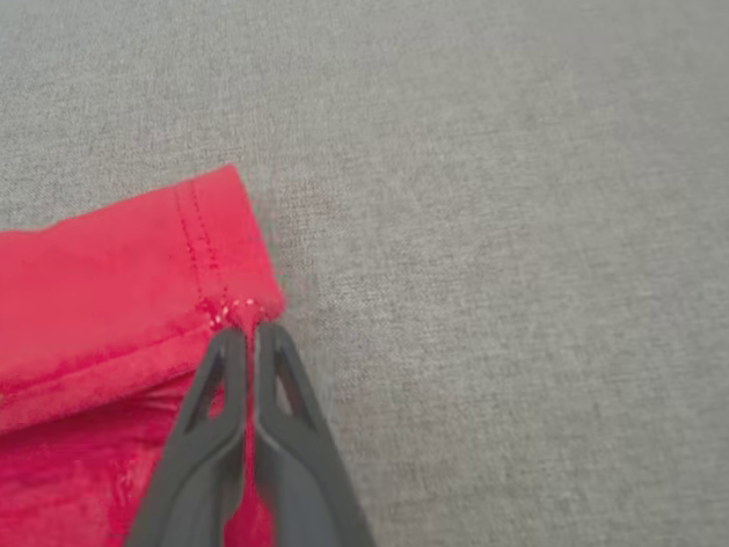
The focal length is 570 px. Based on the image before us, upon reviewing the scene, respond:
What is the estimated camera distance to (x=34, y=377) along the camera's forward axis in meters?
0.11

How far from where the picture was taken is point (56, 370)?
11.0 cm

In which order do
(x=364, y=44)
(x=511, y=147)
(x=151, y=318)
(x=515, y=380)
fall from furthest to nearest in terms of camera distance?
(x=364, y=44), (x=511, y=147), (x=515, y=380), (x=151, y=318)

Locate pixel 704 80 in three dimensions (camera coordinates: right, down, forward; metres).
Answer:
(0.097, -0.056, 0.189)

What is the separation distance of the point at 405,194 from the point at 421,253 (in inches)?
0.77

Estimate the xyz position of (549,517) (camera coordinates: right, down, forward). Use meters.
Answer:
(0.037, 0.050, 0.126)

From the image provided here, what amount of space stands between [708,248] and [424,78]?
3.56 inches

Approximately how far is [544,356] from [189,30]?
16.5 centimetres

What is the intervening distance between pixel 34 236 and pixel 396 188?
101mm

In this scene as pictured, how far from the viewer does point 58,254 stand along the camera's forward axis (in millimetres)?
135

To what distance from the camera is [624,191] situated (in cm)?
16.8

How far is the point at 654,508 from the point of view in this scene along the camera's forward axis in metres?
0.13

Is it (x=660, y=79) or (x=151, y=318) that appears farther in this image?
(x=660, y=79)

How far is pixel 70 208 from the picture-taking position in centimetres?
16.0

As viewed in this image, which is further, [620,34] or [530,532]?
[620,34]

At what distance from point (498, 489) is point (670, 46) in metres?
0.15

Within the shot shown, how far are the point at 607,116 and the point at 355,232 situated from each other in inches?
3.22

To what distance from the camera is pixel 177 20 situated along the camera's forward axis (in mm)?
211

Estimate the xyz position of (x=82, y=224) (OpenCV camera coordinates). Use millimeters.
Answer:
(-75, -14, 142)

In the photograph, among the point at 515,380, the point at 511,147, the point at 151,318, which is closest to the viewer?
the point at 151,318

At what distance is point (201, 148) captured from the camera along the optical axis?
17.3cm

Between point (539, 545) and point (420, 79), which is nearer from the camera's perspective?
point (539, 545)

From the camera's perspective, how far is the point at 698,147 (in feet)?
0.58
